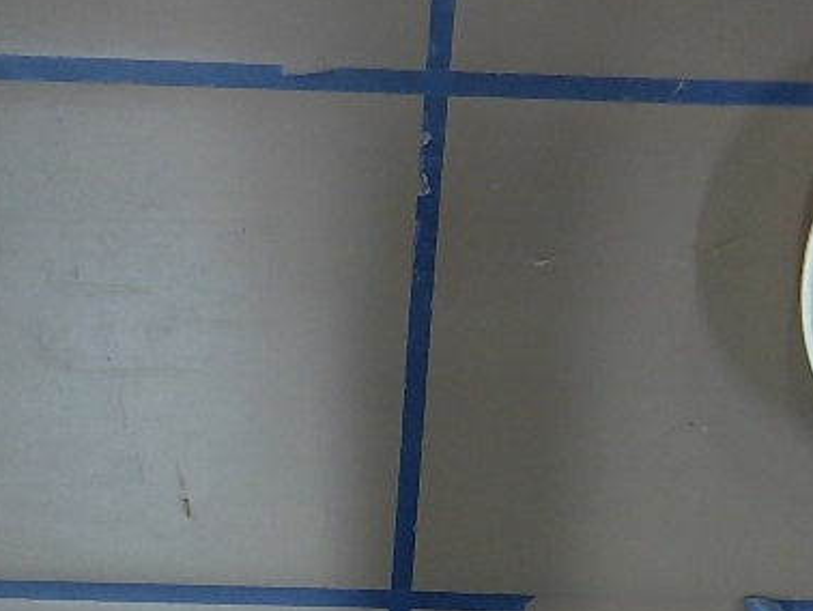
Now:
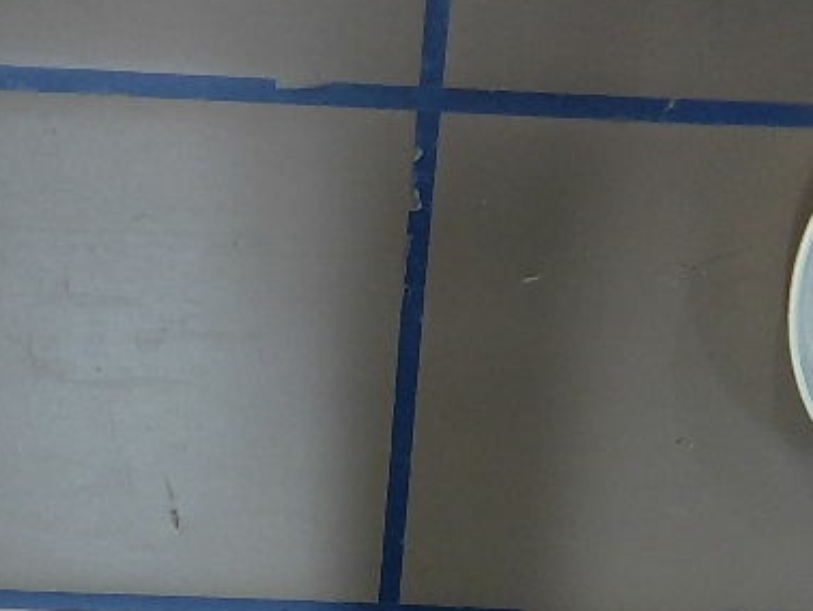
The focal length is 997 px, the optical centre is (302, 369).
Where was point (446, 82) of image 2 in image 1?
[453, 66]
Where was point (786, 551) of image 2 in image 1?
[801, 535]
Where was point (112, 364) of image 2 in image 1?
[122, 354]
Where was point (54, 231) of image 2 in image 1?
[62, 220]
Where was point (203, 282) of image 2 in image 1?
[211, 271]
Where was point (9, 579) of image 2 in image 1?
[22, 570]
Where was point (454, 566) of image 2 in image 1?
[467, 553]
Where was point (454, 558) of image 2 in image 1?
[467, 544]
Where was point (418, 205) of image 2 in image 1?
[426, 190]
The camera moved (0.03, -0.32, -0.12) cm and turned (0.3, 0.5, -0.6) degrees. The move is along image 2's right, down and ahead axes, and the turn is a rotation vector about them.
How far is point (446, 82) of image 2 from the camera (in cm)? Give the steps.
Same point in image 1: (453, 66)
Lens distortion: small
Without the rotation = (453, 66) rotated by (-0.3, -0.5, 0.6) degrees = (447, 74)
Disparity in y = 74 − 82 = -8 px, too small to triangulate
Depth ≈ 41.4 cm
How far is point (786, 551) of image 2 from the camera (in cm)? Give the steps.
Same point in image 1: (801, 535)
Lens distortion: small
Without the rotation = (801, 535) rotated by (-0.3, -0.5, 0.6) degrees = (789, 545)
Disparity in y = 545 − 551 = -6 px, too small to triangulate
Depth ≈ 47.3 cm
